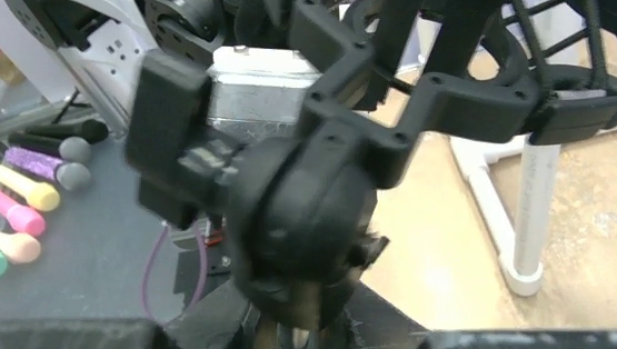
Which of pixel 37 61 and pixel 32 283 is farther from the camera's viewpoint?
pixel 37 61

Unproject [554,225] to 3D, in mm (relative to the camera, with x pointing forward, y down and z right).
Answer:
(577, 60, 292)

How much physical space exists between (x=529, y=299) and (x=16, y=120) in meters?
1.196

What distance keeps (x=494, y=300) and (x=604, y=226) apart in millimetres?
157

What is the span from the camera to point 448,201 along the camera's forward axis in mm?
639

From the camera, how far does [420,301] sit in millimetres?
94

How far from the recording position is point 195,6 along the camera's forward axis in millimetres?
279

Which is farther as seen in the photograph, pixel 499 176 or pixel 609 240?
pixel 499 176

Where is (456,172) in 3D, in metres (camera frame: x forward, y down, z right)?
(0.663, -0.002, 0.202)

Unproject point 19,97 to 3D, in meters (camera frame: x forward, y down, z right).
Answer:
(1.258, -0.205, -0.768)

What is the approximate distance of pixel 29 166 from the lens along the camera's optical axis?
2.968ft

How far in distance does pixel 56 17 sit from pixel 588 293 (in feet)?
1.991

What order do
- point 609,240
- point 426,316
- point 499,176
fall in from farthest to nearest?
point 499,176 > point 609,240 > point 426,316

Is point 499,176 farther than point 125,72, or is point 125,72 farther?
point 499,176

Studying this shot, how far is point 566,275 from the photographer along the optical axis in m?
0.537

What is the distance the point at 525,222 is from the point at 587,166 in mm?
248

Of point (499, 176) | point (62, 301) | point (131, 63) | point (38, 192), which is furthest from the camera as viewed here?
point (38, 192)

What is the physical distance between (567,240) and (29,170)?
0.902m

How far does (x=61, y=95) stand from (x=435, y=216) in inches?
37.28

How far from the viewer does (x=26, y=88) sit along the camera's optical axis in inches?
50.42

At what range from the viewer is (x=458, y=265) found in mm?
582

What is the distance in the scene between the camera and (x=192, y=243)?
0.703 metres

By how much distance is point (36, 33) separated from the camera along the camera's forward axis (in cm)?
46.3
